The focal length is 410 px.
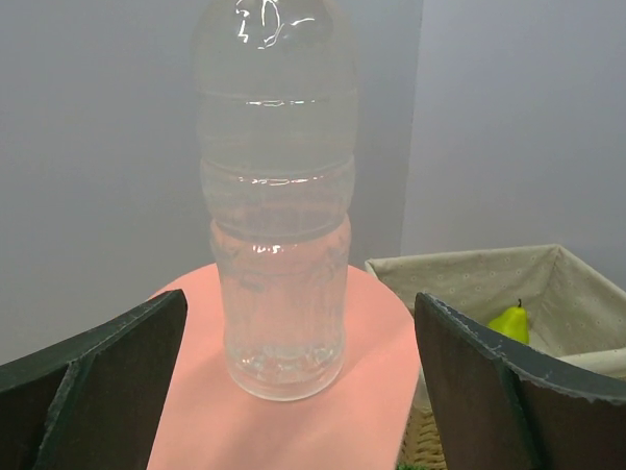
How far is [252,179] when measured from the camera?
0.471 ft

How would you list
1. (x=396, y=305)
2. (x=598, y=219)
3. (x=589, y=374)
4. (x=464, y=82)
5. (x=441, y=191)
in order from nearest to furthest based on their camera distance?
(x=589, y=374)
(x=396, y=305)
(x=598, y=219)
(x=464, y=82)
(x=441, y=191)

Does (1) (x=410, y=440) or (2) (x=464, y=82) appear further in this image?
(2) (x=464, y=82)

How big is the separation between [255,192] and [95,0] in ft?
1.420

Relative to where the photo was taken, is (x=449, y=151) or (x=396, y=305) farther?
(x=449, y=151)

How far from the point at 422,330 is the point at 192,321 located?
16.0 centimetres

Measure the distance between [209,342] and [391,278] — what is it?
1.479 ft

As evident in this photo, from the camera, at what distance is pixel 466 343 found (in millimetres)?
98

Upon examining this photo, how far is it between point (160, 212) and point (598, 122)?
658 mm

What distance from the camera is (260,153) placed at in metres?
0.139

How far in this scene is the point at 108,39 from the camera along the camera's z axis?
18.18 inches

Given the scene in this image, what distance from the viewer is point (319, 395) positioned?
0.201 meters

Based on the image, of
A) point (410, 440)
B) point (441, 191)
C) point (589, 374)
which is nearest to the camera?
point (589, 374)

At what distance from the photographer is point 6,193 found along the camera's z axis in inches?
17.90

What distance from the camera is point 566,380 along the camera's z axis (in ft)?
0.238

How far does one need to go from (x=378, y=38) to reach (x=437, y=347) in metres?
0.620

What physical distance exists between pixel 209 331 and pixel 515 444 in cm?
19.6

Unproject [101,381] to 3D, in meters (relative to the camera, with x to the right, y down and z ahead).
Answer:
(-0.048, 0.033, 0.092)

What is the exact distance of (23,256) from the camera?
0.488 m

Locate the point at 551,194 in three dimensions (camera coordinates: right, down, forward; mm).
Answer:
(403, -69, 672)

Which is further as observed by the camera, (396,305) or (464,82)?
(464,82)

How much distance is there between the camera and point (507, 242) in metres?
0.752

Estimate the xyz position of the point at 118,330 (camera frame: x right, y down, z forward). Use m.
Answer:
(-0.050, 0.025, 0.104)
